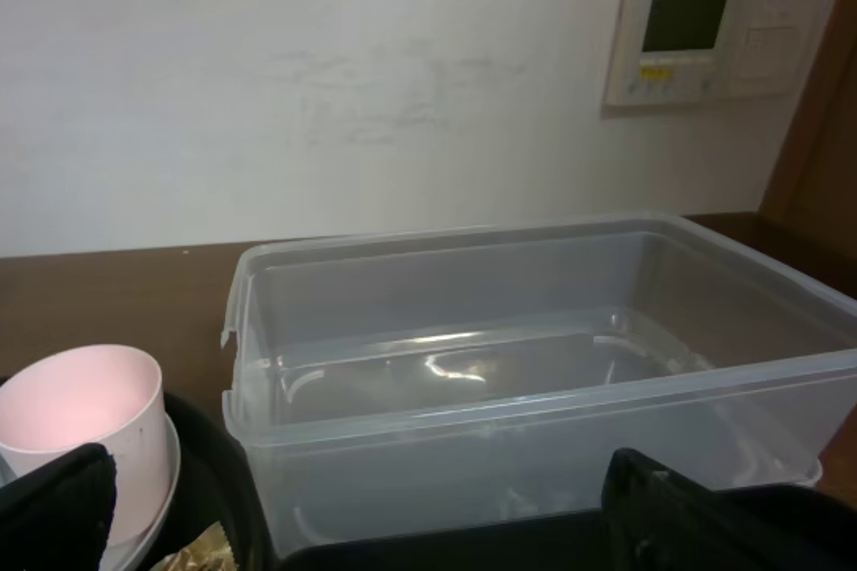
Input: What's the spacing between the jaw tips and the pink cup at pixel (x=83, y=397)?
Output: About 234 mm
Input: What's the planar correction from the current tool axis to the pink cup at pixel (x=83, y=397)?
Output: Left 148 mm / down 99 mm
